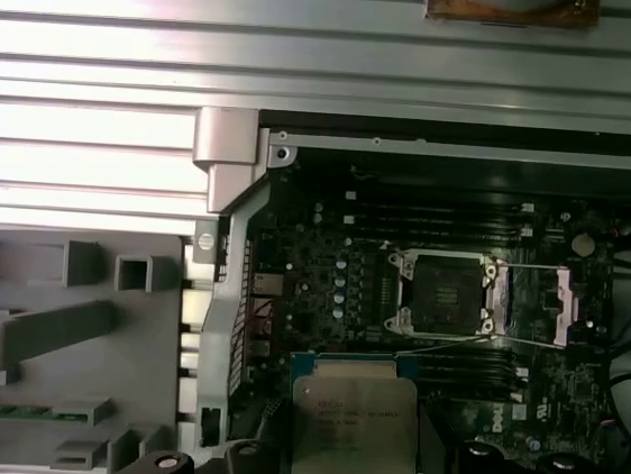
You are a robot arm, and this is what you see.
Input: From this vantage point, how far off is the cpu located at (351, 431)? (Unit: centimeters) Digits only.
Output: 15
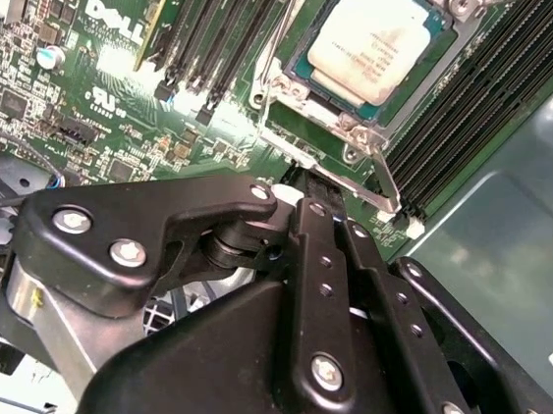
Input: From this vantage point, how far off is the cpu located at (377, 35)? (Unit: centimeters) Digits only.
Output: 17
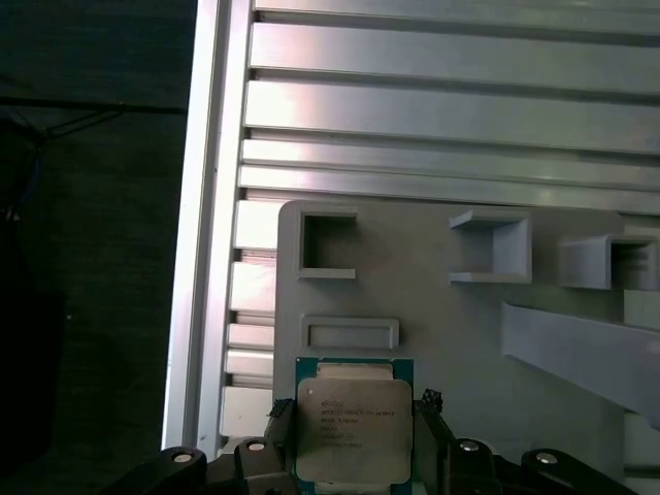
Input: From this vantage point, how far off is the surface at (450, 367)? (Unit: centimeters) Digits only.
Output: 25
